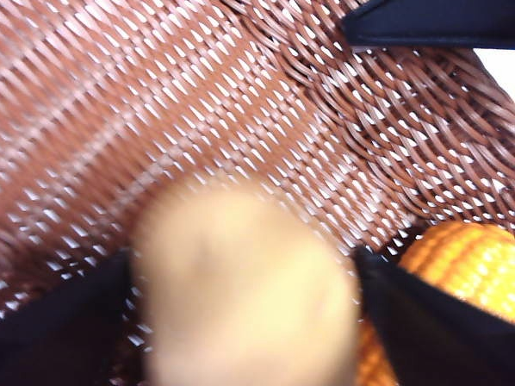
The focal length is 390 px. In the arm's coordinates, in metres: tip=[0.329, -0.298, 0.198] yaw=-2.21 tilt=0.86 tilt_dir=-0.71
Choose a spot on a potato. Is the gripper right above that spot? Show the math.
Potato: pixel (244, 292)
Going straight down, the gripper lands at: (245, 258)
Gap right in the image ~ -0.002 m
Gap up in the image ~ -0.015 m
Image right, in the arm's axes = (cos(yaw), sin(yaw)) = (cos(-2.21), sin(-2.21)) = (-0.597, -0.803)
Image up, in the arm's axes = (-sin(yaw), cos(yaw)) = (0.803, -0.597)
Move = gap right * image right + gap up * image up = -0.002 * (-0.597, -0.803) + (-0.015) * (0.803, -0.597) = (-0.011, 0.011) m
New position = tip + move = (0.329, -0.298) + (-0.011, 0.011) = (0.318, -0.287) m
Distance to move = sqrt((-0.011)**2 + 0.011**2) = 0.016 m
Lined up (within 0.02 m)? 0.016 < 0.02, so yes
